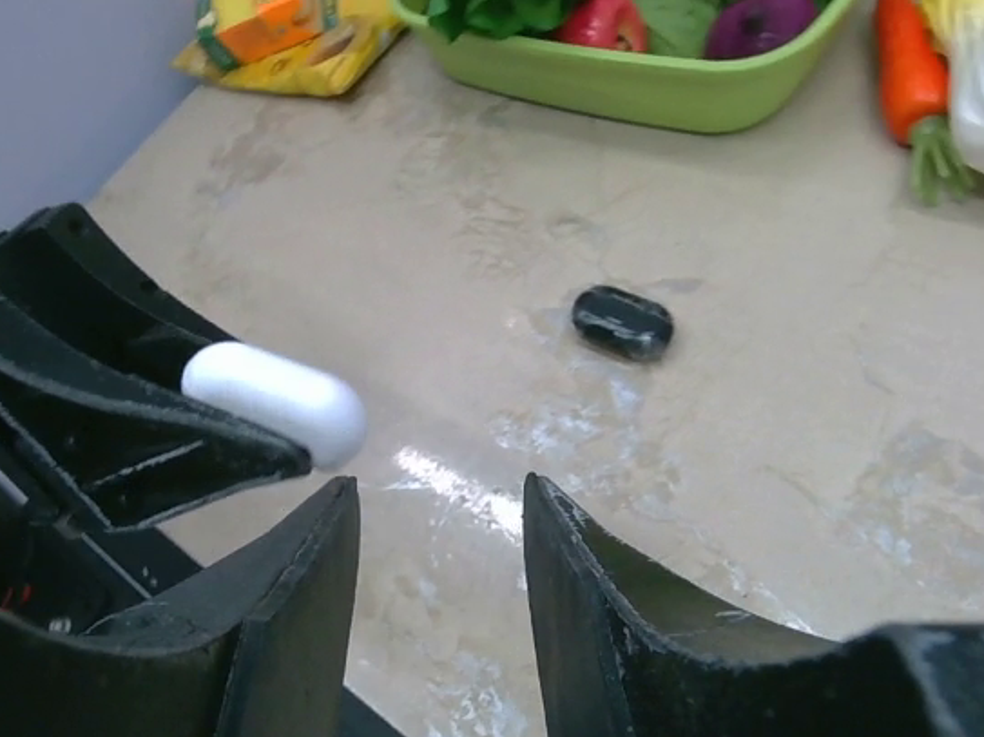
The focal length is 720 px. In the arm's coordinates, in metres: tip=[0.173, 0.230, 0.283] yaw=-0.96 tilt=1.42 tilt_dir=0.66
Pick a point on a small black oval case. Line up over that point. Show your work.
Small black oval case: at (624, 323)
Spot straight below the gripper: (589, 691)
Error right in the picture ~ 0.046 m
Error up in the picture ~ 0.208 m
Picture right, in the arm's axes = (cos(yaw), sin(yaw)) = (cos(-0.96), sin(-0.96)) = (0.574, -0.819)
Picture up, in the arm's axes = (-sin(yaw), cos(yaw)) = (0.819, 0.574)
Move = error right * picture right + error up * picture up = 0.046 * (0.574, -0.819) + 0.208 * (0.819, 0.574) = (0.197, 0.082) m
Target = tip + move = (0.173, 0.230) + (0.197, 0.082) = (0.370, 0.312) m
Length of the move = sqrt(0.197**2 + 0.082**2) = 0.213 m
Lined up before the move (within 0.02 m)? 0.213 >= 0.02, so no
